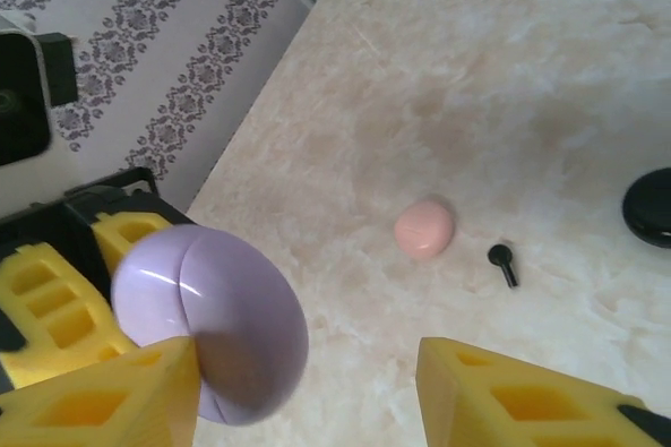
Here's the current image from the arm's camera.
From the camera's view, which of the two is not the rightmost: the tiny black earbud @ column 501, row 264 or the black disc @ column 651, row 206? the tiny black earbud
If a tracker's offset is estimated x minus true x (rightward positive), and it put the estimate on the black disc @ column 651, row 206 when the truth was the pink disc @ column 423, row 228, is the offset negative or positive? positive
